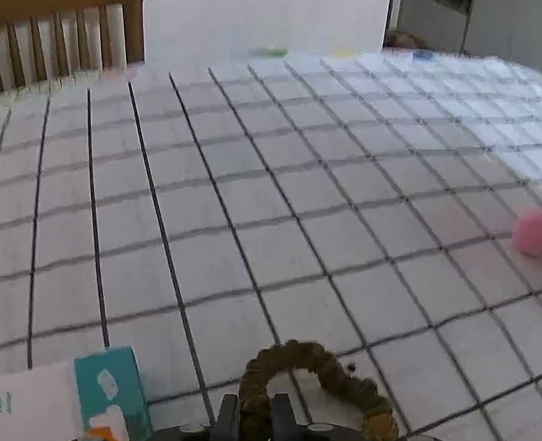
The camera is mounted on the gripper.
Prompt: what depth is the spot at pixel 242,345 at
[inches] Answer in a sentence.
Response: In this image, the depth of the spot at pixel 242,345 is roughly 7.9 inches.

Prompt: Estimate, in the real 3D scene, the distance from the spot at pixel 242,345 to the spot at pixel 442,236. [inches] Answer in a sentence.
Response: The distance from the spot at pixel 242,345 to the spot at pixel 442,236 is 5.6 inches.

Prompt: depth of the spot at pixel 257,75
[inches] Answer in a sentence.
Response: Along the camera's viewing axis, the spot at pixel 257,75 is 16.6 inches out.

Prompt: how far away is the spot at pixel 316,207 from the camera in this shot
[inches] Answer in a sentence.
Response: From where the picture was taken, the spot at pixel 316,207 is about 10.9 inches away.

